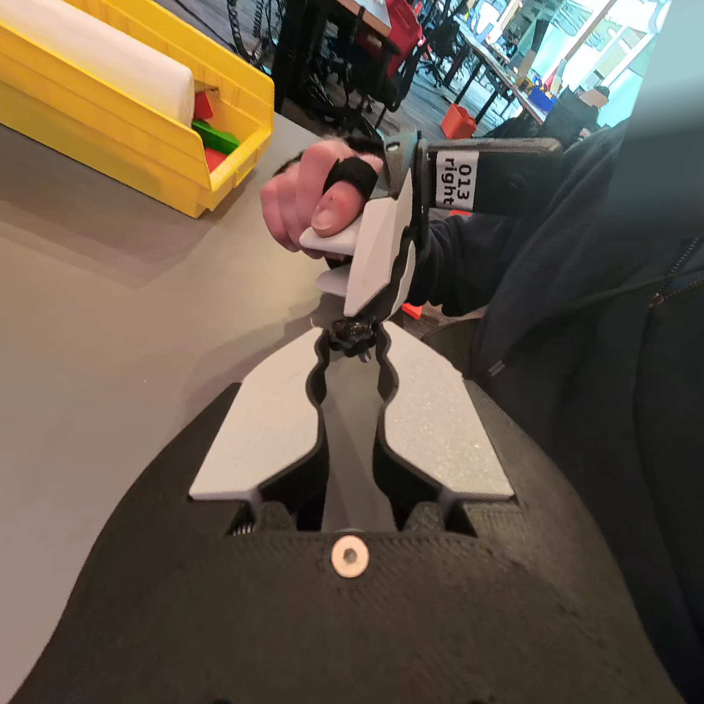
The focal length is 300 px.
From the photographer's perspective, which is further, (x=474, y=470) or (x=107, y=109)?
(x=107, y=109)

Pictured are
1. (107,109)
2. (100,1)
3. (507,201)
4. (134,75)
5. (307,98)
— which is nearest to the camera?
(507,201)

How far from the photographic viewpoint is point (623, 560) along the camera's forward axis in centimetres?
19.6

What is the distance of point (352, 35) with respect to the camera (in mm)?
1221

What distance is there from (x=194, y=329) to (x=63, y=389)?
10.2cm

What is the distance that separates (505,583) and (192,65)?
57.8 cm

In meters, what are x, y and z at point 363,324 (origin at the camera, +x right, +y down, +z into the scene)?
(0.005, -0.012, 0.131)

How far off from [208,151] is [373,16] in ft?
4.47

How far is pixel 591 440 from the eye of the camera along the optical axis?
0.711ft

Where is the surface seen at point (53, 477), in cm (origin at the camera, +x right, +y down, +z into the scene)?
(-19.1, 8.0, 18.9)

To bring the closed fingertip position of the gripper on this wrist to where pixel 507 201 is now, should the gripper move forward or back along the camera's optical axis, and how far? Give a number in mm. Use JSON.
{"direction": "forward", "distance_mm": 62}

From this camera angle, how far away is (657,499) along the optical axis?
0.620ft

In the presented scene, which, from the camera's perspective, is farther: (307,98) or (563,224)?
(307,98)

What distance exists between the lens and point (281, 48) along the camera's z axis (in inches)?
51.24

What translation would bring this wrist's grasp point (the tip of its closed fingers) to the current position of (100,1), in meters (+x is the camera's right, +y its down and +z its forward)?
(-0.299, -0.405, 0.208)

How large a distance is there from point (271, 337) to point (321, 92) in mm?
2706

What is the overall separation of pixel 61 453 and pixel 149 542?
0.699 ft

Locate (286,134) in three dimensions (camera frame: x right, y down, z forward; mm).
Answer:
(-121, -402, 544)

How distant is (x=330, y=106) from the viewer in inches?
87.35

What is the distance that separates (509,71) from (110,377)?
225.38 inches

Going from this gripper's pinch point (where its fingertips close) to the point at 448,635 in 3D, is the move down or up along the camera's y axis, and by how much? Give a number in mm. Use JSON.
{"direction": "down", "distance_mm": 50}

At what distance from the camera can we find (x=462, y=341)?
1.158ft

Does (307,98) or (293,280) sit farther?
(307,98)

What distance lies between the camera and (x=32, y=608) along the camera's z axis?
161mm

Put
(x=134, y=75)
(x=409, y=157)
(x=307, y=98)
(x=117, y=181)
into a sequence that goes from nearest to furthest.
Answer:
(x=409, y=157) < (x=134, y=75) < (x=117, y=181) < (x=307, y=98)

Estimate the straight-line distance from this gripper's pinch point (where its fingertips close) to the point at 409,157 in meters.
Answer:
0.11

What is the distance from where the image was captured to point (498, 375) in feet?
0.92
